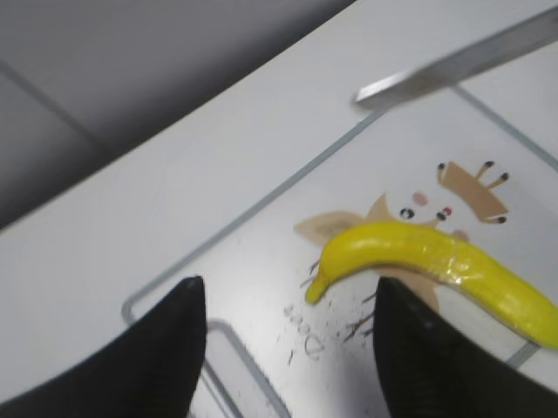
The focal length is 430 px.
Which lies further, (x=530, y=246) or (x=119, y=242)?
(x=119, y=242)

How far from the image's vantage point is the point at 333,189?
1.253 ft

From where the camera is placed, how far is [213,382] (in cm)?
32.7

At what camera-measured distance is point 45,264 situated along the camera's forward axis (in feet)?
1.270

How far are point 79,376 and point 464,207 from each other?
34.7cm

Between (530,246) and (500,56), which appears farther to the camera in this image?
(500,56)

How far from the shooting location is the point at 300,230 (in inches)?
14.51

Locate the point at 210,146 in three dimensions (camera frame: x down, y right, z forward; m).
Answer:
(-0.047, -0.067, 0.419)

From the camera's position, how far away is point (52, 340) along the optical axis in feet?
1.176

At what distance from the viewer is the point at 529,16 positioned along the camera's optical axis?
0.438 metres

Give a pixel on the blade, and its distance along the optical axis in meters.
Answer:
(453,65), 0.422 meters

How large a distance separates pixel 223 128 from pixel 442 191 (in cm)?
21.3

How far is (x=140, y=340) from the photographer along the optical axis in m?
0.084

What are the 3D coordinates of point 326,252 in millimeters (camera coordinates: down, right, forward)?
(45, 37, 335)

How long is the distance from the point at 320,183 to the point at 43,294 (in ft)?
0.856

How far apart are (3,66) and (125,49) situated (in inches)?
3.84

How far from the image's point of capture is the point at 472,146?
0.386 meters

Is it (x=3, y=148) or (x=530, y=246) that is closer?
(x=530, y=246)
